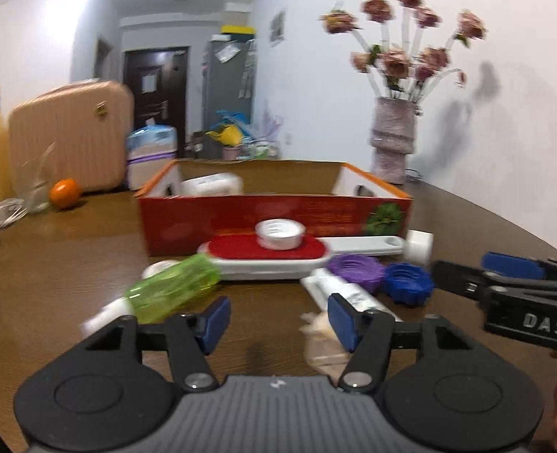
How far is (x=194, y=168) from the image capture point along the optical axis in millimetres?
462

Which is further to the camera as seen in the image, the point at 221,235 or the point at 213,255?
the point at 221,235

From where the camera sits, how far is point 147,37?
3282mm

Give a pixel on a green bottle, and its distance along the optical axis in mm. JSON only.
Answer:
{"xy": [172, 288], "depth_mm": 202}

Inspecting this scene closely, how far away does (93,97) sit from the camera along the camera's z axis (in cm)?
39.7

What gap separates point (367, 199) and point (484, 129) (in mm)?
586

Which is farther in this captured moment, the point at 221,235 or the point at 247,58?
the point at 247,58

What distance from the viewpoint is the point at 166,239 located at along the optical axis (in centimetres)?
27.6

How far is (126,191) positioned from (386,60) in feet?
2.022

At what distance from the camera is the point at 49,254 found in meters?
0.259

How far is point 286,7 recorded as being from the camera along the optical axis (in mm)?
1708

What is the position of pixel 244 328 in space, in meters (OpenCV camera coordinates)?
(-0.026, 0.078, 0.197)

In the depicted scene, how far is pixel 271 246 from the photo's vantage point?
0.837 ft

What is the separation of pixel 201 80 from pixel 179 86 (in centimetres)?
37.6

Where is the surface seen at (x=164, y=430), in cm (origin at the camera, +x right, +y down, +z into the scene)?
(-2.3, 4.0, 3.9)

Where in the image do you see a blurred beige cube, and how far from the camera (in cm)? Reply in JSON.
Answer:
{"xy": [317, 341], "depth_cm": 15.5}

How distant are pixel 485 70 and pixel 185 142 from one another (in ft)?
14.704

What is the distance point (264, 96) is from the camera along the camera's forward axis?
7.956 feet

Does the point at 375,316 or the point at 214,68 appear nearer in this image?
the point at 375,316
